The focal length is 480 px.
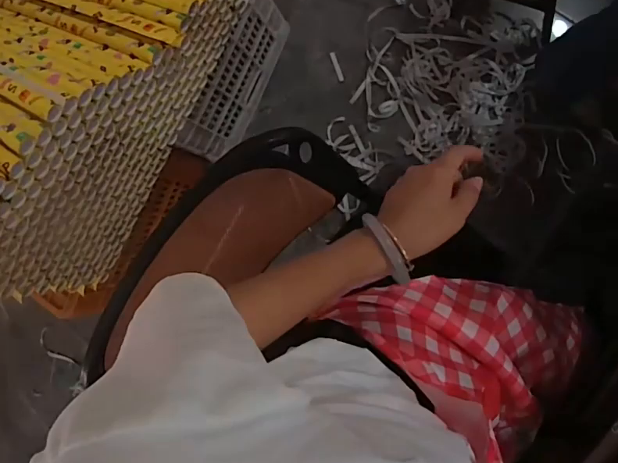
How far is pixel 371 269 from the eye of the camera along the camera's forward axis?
36.6 cm

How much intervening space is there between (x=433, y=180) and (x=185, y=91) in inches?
24.72

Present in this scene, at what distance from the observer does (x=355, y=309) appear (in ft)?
1.513

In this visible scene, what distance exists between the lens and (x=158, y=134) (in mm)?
852

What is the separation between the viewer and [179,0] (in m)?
0.733

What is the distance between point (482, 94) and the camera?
1.166 meters

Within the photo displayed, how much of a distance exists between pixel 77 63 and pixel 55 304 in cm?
57.0

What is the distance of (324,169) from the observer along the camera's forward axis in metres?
0.609

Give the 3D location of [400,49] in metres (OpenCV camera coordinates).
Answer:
(0.258, -0.480, 1.211)

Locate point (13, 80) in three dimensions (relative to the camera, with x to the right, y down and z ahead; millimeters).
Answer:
(-424, -221, 576)

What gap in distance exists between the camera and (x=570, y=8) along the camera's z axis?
1168 mm

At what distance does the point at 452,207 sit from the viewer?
37.9cm

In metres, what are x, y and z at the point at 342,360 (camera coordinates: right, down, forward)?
(0.029, 0.102, 0.375)

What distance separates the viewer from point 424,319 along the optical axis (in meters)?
0.458
